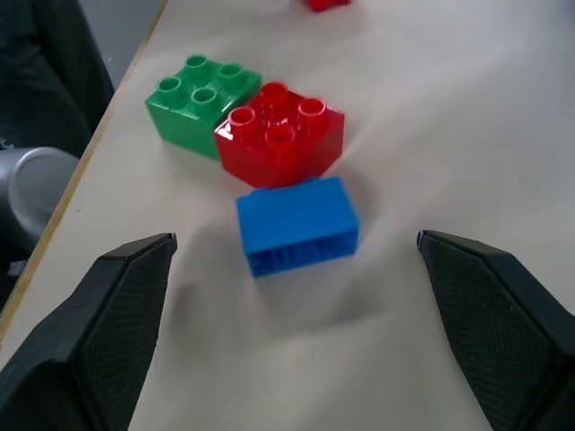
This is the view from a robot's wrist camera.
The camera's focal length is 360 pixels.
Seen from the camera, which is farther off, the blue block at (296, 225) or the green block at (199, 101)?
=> green block
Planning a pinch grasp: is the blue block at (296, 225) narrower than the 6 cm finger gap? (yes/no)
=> yes
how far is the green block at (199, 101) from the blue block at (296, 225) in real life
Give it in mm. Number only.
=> 60
